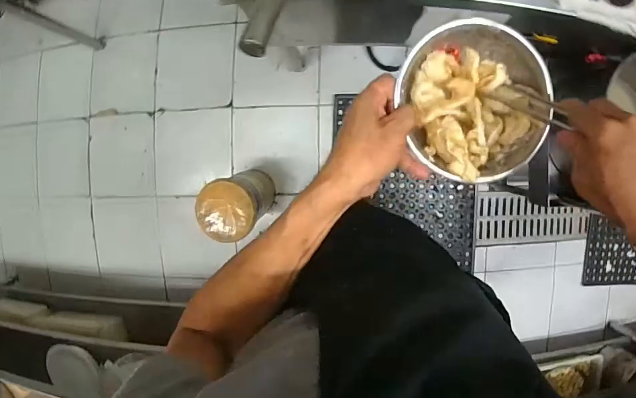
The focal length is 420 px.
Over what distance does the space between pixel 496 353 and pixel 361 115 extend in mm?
238

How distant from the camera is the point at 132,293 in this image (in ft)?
4.232

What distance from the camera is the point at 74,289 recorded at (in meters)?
1.284

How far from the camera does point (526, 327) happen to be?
4.365 feet

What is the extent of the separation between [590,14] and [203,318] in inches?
26.59

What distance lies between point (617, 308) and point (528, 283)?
16.92 inches

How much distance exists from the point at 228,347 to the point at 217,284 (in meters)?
0.063

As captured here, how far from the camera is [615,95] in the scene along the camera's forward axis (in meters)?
0.871

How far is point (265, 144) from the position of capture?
1.326 meters

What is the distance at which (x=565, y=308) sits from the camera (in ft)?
4.231

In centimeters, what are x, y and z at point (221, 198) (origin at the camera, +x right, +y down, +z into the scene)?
(-23.8, -0.1, 99.7)

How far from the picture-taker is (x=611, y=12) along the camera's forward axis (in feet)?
1.585

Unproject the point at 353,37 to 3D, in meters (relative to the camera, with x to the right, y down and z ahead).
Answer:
(0.103, -0.523, 1.269)

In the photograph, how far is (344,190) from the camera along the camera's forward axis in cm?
37.1

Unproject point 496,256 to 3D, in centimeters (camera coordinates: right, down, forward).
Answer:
(60.9, 20.2, 132.7)

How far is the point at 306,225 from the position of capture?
1.236ft

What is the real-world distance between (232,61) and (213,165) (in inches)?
13.40
